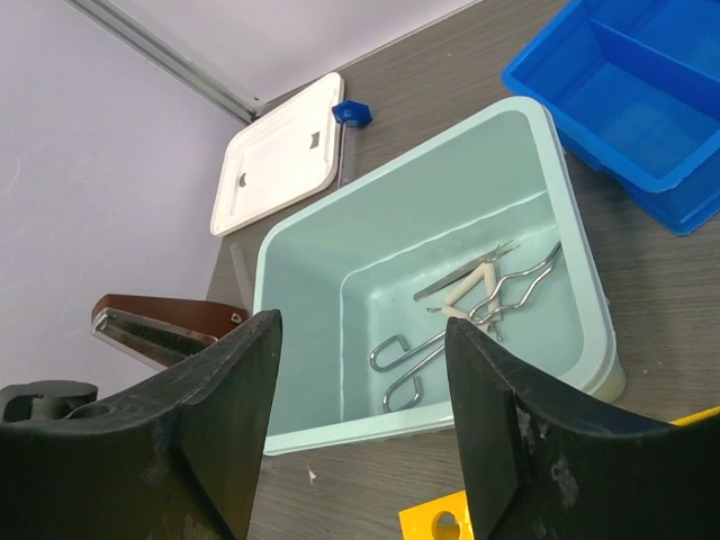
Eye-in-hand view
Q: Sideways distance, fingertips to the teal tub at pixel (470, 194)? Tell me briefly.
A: Around 3.5 inches to the right.
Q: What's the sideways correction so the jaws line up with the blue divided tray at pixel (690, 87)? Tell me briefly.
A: 10.0 inches to the right, approximately.
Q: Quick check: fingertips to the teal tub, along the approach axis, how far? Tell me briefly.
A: 9.4 inches more.
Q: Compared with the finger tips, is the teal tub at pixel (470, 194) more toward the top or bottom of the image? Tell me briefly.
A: The teal tub at pixel (470, 194) is nearer the top of the image than the finger tips.
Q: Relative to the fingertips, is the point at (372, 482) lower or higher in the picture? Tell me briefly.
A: The point at (372, 482) is lower in the picture.
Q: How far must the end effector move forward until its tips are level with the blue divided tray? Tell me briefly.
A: 10.7 inches ahead.
